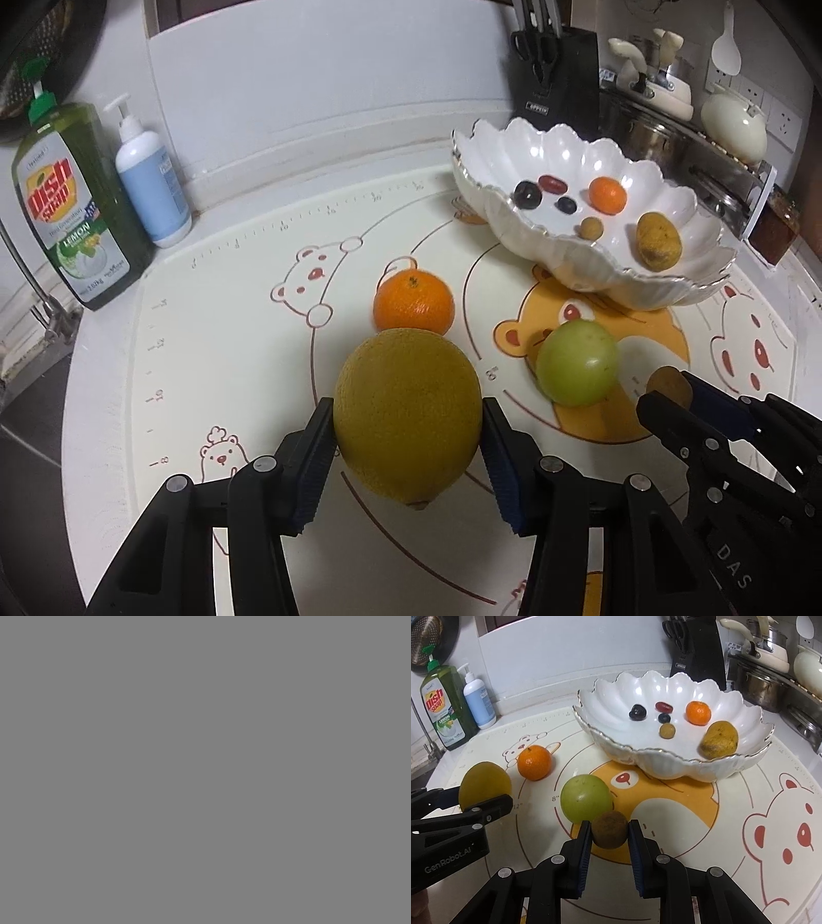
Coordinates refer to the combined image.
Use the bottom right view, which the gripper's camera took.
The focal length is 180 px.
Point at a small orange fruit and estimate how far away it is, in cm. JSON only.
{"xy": [698, 712], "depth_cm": 25.0}
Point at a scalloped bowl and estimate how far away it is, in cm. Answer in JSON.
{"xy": [665, 759], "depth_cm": 13.0}
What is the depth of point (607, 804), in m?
0.156
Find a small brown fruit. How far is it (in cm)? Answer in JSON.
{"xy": [609, 829], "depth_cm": 10.8}
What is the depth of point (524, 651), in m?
0.330
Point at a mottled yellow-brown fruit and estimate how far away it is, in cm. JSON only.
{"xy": [718, 740], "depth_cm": 18.6}
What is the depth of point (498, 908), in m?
0.042
